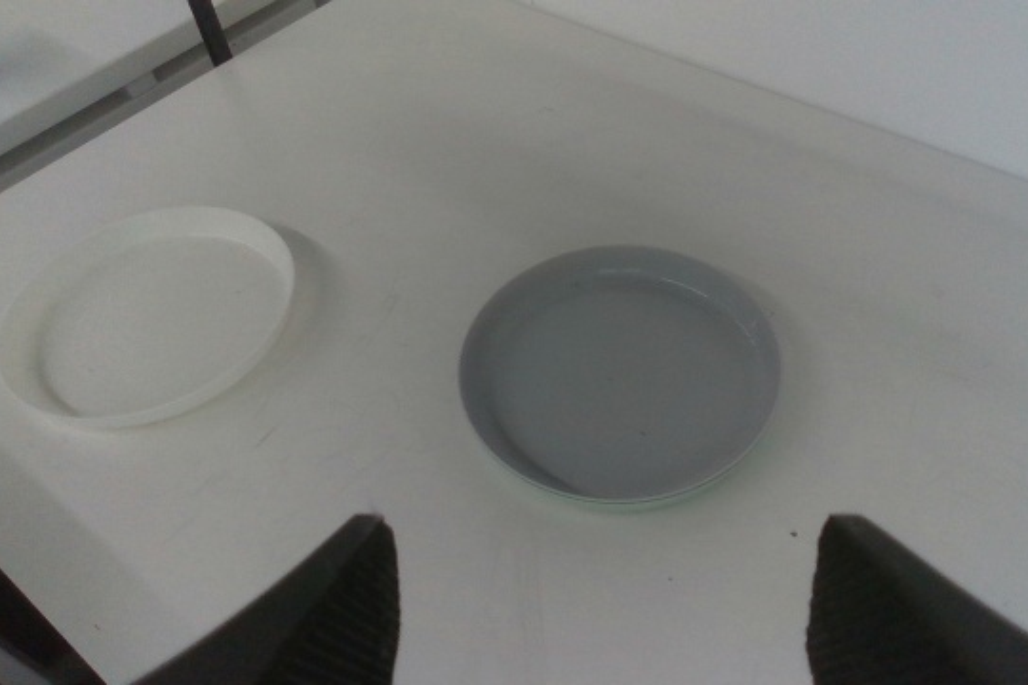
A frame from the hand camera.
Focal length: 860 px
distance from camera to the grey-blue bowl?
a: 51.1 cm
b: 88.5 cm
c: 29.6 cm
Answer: a
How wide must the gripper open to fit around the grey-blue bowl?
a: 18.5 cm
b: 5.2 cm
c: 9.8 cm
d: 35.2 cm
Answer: a
